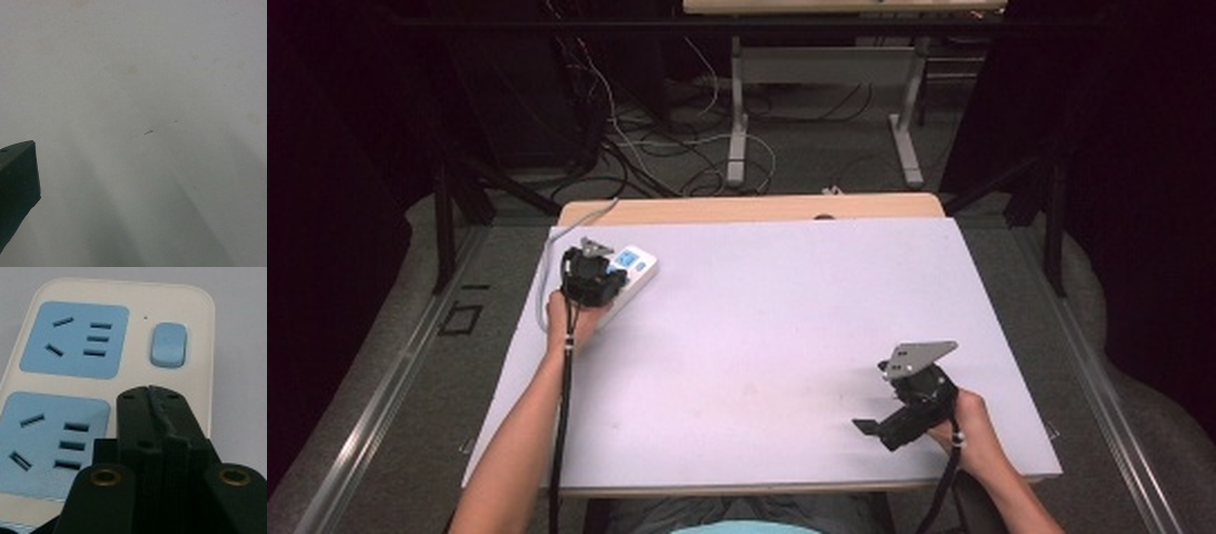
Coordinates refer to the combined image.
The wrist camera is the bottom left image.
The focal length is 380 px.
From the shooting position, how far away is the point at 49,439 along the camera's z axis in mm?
112

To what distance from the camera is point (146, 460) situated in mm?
76

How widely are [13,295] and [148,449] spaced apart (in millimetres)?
144

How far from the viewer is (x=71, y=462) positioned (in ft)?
0.35

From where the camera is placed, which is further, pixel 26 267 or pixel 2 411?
pixel 26 267

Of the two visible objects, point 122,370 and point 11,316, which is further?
point 11,316

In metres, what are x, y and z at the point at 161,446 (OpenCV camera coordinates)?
(0.006, 0.010, 0.078)

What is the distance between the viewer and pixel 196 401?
0.12 meters

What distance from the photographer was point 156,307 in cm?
14.0

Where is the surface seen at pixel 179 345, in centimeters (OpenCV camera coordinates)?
(1.5, -1.8, 12.8)

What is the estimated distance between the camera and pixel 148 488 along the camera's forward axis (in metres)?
0.08

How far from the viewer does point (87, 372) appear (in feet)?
0.41

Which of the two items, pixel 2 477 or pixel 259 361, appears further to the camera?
pixel 259 361

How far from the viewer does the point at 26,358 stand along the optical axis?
0.425ft

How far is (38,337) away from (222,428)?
76 millimetres

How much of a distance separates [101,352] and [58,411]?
2.7 centimetres

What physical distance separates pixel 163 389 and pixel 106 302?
5.2 centimetres
